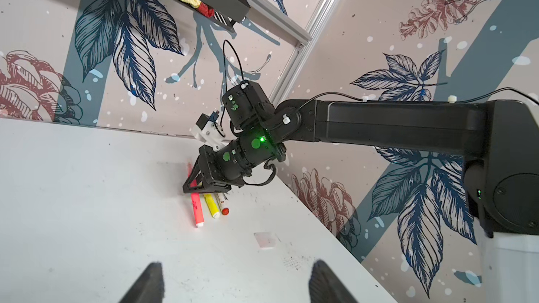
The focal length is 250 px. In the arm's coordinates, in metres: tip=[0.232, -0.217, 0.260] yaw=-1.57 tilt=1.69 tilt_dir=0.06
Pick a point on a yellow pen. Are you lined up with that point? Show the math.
Yellow pen: at (210, 201)
Going straight down, the gripper lands: below the picture
Gap right in the picture ≈ 0.062 m
Gap up in the picture ≈ 0.382 m
Picture right, in the arm's axes = (cos(yaw), sin(yaw)) = (cos(-1.57), sin(-1.57)) = (0.001, -1.000)
Picture up, in the arm's axes = (-sin(yaw), cos(yaw)) = (1.000, 0.001)
Move = gap right × picture right + gap up × picture up = 0.062 × (0.001, -1.000) + 0.382 × (1.000, 0.001) = (0.382, -0.062) m
New position = tip + move = (0.232, -0.217) + (0.382, -0.062) = (0.614, -0.279) m
Distance to move = √(0.382² + (-0.062)²) = 0.387 m
Lined up (within 0.02 m)? 0.387 ≥ 0.02, so no
